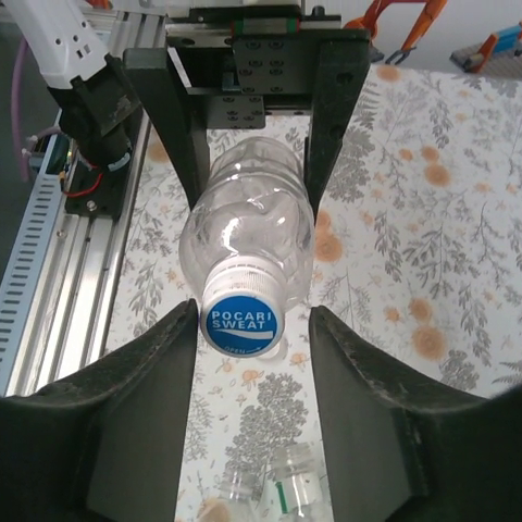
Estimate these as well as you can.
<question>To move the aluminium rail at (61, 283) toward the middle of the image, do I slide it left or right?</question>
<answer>Right</answer>
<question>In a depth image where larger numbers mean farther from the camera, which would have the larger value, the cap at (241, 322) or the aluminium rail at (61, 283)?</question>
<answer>The aluminium rail</answer>
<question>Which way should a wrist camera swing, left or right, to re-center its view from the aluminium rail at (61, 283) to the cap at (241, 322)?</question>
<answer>Right</answer>
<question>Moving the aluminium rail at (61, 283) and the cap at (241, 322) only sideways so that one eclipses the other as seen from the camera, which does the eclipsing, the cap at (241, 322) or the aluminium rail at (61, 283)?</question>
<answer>The cap</answer>
